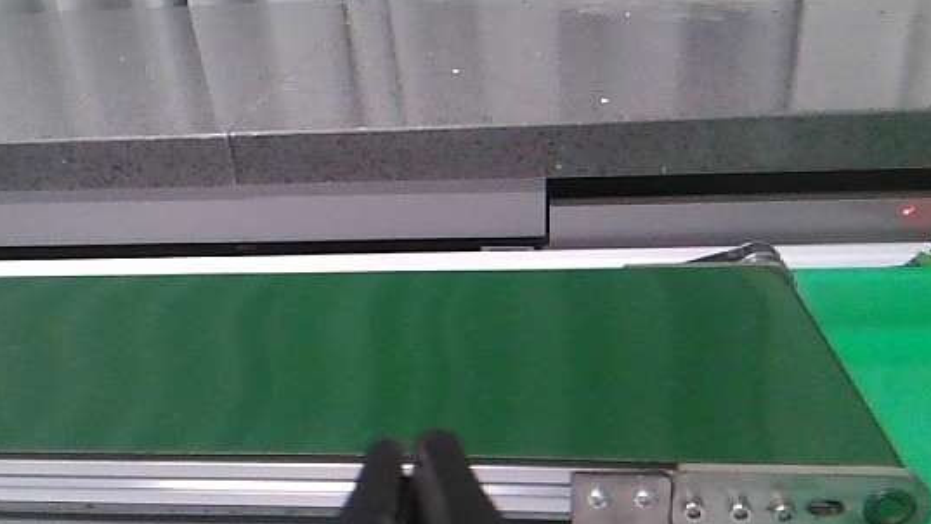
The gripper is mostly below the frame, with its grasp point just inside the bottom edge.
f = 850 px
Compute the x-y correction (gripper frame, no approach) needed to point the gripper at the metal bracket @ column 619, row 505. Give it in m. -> Move the gripper 0.070 m right and 0.105 m down.
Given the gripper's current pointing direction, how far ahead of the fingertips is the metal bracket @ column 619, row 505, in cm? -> Something like 14.2 cm.
